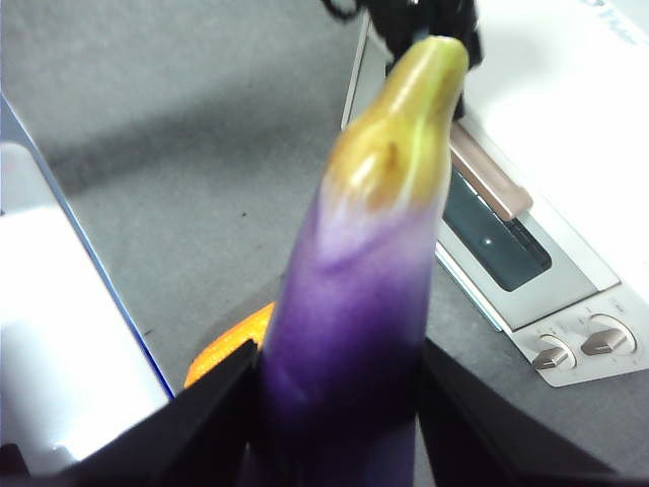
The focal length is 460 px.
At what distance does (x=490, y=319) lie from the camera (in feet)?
1.581

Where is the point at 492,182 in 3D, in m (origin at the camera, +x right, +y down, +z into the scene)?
(0.121, -0.046, 0.348)

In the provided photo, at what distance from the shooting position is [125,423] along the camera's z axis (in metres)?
0.419

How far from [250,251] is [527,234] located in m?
0.279

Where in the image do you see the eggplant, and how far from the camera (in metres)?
[350,305], 0.088 metres

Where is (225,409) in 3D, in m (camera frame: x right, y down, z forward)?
(-0.021, 0.033, 0.091)

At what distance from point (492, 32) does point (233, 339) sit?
34.8 centimetres

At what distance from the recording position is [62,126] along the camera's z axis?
1.745 feet

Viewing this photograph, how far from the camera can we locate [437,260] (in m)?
0.525

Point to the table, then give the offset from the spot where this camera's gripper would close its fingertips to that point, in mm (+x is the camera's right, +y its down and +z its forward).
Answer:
(204, 152), offset (-153, -136, 419)

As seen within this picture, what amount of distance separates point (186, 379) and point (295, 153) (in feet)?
0.929

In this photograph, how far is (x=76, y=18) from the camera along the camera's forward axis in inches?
23.36

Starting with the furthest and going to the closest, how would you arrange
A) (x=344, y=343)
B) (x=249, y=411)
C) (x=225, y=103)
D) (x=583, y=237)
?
(x=225, y=103)
(x=583, y=237)
(x=249, y=411)
(x=344, y=343)

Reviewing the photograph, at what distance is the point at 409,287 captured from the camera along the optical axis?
92 millimetres

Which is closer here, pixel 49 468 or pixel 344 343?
pixel 344 343

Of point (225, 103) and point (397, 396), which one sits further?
point (225, 103)

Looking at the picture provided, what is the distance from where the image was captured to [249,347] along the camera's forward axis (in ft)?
0.373

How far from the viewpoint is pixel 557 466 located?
0.066 metres

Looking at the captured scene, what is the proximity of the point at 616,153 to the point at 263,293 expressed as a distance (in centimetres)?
34.0
